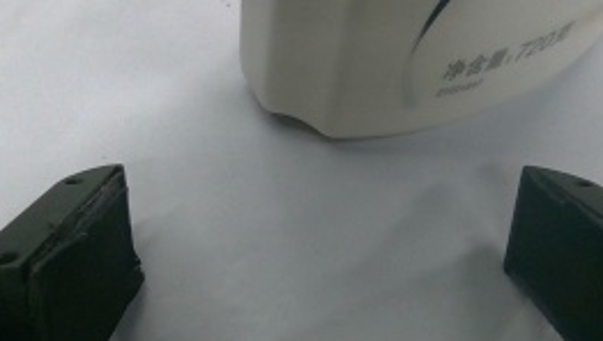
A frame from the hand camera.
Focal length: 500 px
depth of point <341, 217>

about 11.1 cm

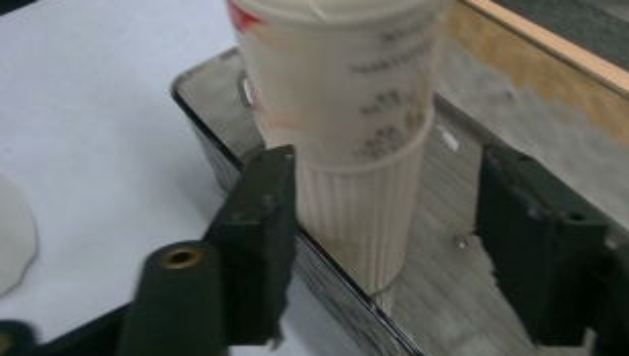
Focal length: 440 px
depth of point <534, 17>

about 129.3 cm

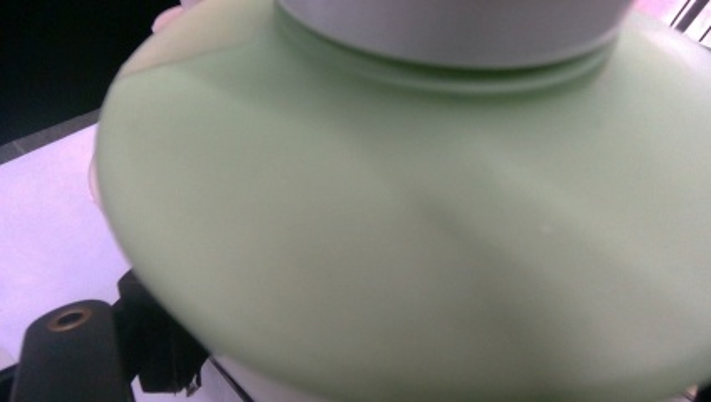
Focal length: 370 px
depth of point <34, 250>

about 29.1 cm

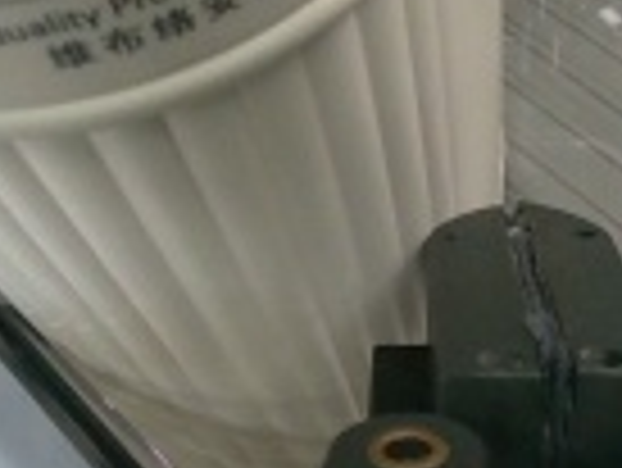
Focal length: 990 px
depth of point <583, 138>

about 19.2 cm

